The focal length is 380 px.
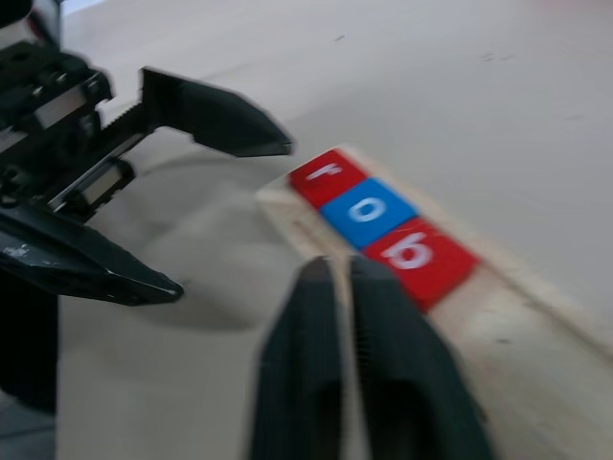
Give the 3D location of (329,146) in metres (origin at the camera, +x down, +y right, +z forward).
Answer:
(-0.045, 0.015, 0.206)

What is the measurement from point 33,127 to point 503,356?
174 millimetres

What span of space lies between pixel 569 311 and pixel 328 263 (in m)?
0.088

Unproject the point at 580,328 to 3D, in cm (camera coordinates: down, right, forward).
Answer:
(3.1, 8.9, 11.9)

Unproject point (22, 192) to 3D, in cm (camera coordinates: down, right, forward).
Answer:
(-1.3, -9.7, 12.9)

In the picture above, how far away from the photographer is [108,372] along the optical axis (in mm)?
149

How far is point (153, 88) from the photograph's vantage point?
17.5 cm

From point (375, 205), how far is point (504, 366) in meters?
0.073

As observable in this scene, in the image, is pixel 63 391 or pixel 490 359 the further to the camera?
pixel 63 391

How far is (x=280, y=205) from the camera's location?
183 mm

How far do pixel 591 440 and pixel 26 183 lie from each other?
0.193 m

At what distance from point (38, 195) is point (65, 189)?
0.011m

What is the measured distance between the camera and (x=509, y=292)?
0.427 ft

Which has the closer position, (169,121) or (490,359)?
(490,359)

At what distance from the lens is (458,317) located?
0.128m

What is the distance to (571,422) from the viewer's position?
10.3 centimetres

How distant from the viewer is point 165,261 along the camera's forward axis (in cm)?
17.9

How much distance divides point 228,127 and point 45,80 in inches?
2.64

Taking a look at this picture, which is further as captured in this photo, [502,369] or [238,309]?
[238,309]

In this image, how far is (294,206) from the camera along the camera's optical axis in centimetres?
17.8

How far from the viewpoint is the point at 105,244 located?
117 millimetres
